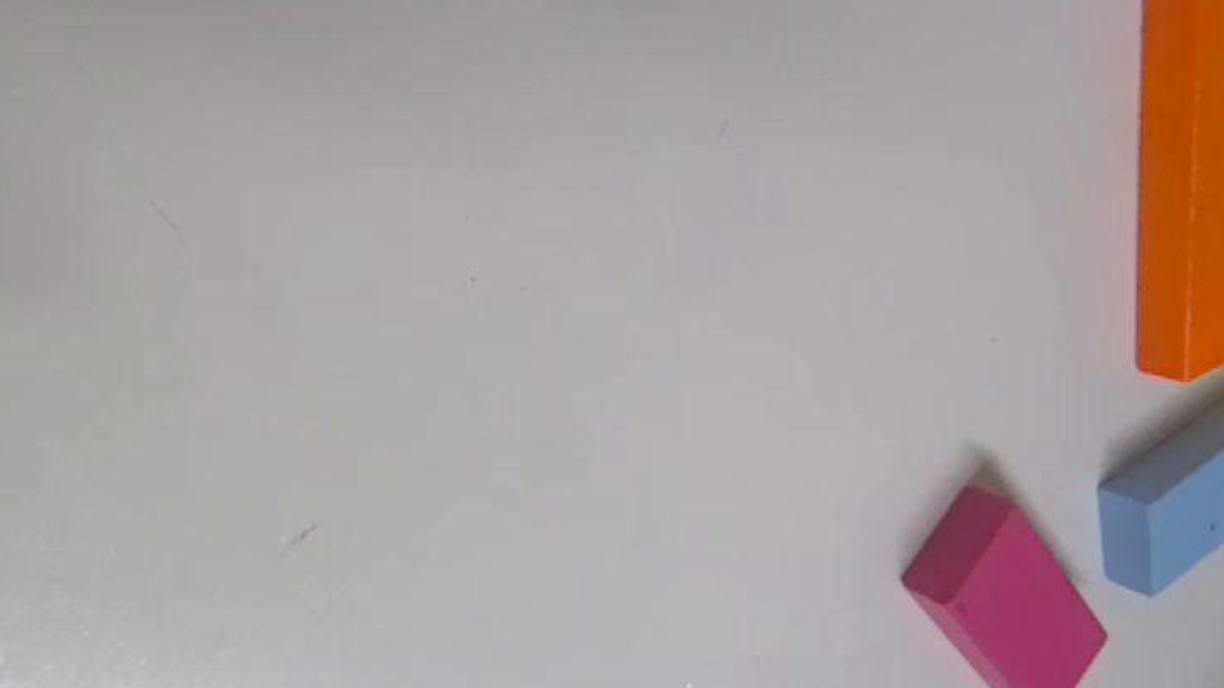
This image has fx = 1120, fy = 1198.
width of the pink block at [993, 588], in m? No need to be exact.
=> 0.03
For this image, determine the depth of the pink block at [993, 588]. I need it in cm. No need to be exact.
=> 26
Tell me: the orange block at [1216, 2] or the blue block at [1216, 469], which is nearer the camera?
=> orange block
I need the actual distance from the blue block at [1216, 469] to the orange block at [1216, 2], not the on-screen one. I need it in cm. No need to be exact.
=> 11
